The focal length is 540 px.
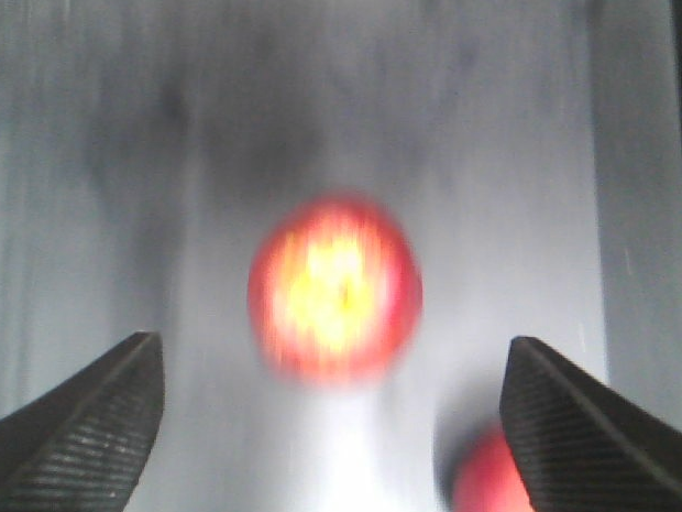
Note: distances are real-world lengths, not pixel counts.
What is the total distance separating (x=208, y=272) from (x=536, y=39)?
8.17 inches

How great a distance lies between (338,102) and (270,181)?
5.4 cm

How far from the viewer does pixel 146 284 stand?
0.266 m

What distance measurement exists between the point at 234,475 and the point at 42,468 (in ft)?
0.643

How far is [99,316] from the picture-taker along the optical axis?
26.3 centimetres

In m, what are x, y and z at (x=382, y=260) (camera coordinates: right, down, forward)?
(0.015, 0.002, 0.200)

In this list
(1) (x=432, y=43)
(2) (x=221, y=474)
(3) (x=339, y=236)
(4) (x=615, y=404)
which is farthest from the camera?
(1) (x=432, y=43)

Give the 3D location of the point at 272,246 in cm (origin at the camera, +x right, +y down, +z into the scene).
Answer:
(-2.6, -0.4, 20.9)

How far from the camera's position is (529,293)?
0.269 metres

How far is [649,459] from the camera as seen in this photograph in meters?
0.075

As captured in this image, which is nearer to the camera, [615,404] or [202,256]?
[615,404]

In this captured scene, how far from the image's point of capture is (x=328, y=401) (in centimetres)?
26.1

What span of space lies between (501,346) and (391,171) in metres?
0.101

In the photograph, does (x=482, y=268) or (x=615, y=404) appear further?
(x=482, y=268)

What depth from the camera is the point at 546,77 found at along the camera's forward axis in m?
0.283

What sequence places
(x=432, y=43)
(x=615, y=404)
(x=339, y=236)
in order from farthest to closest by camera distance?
(x=432, y=43) > (x=339, y=236) > (x=615, y=404)

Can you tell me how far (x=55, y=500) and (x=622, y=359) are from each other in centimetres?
25.6

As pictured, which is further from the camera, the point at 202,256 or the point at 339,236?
the point at 202,256

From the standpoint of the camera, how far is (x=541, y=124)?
11.02 inches

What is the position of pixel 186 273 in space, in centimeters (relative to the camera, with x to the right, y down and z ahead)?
(-7.5, 0.9, 26.7)

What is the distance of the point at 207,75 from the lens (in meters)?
0.280

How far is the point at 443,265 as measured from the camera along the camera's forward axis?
27.0 centimetres

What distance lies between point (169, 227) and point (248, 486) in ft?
0.417
